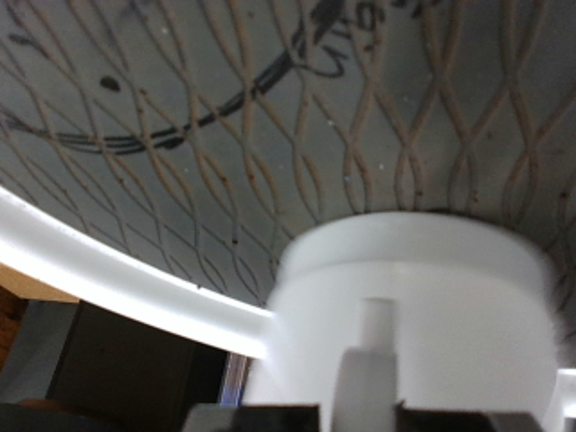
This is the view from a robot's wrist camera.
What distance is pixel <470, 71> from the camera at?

About 0.08 m from the camera.

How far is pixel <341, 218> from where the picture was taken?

That's 0.12 m.

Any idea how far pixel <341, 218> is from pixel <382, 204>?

It's about 0.01 m.

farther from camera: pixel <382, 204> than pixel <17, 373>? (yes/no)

no

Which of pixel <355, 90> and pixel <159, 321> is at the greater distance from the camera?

Pixel <159, 321>, by depth.

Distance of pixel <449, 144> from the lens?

Approximately 0.09 m.

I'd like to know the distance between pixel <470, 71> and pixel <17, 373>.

Somewhere around 0.87 m.

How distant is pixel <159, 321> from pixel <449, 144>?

0.11 m or so.

